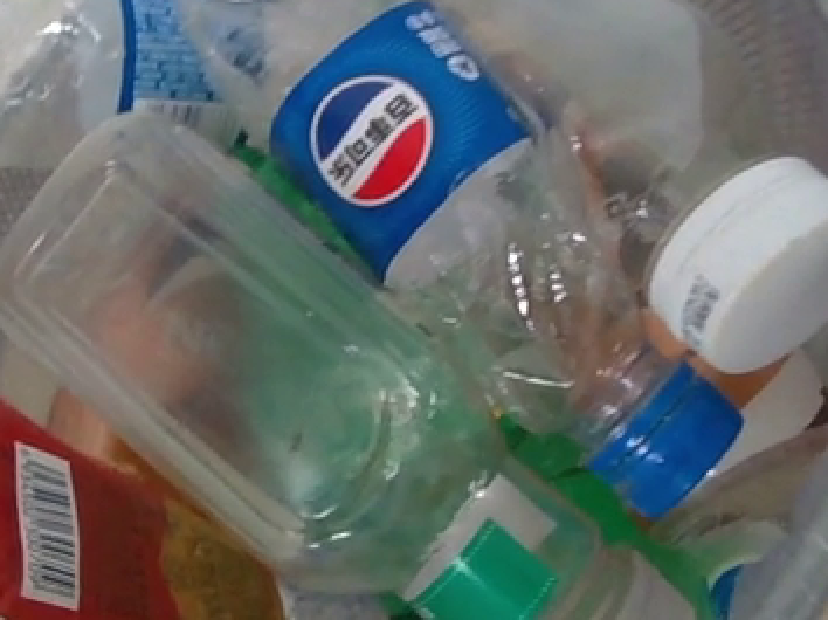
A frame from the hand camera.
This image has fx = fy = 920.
**Question:** Measuring horizontal pixel position from the image's left edge, is the white cap near <754, 263> nearer to that edge than the blue label near <382, 129>?
Options: yes | no
**Answer:** no

**Question:** Which direction, right or left, in the image should the blue label near <382, 129> be carried to place it onto the white cap near <754, 263>?
Options: right | left
**Answer:** right

